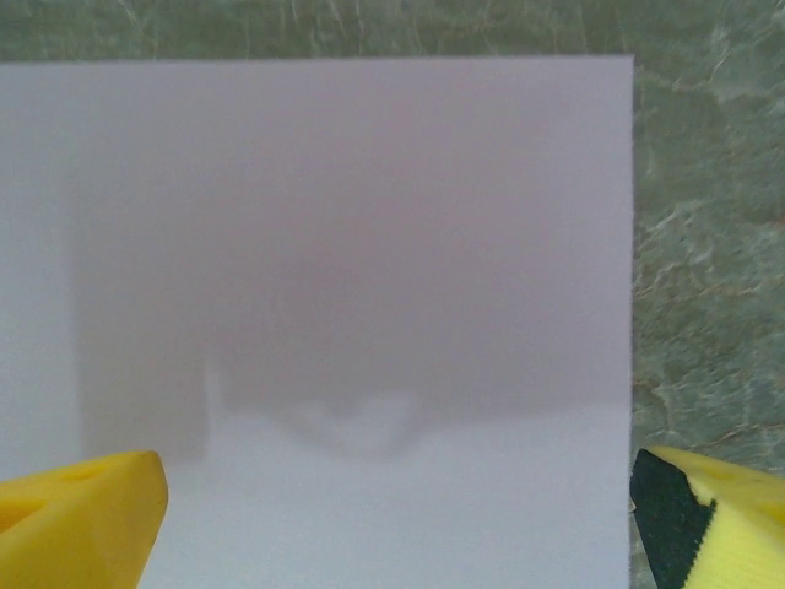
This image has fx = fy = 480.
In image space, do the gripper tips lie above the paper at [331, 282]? No.
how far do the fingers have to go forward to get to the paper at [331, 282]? Approximately 3cm.
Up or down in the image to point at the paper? Up, toward the paper.
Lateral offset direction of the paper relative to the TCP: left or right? Left, no doubt.
